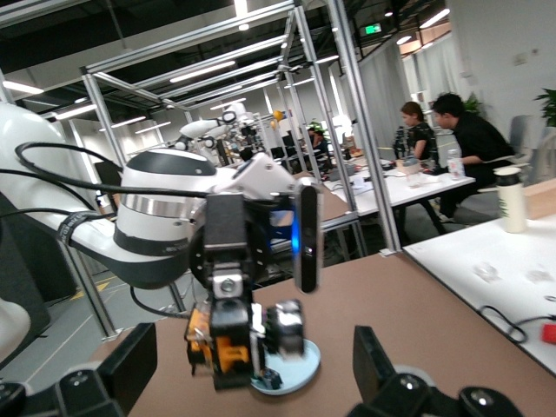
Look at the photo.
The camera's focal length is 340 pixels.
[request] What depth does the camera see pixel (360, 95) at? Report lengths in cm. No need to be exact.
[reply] 124
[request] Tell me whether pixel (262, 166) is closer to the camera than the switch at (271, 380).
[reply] yes
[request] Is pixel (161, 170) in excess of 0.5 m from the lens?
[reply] no
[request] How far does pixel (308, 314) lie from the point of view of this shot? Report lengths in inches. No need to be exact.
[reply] 41
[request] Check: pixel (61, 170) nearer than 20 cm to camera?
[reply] no
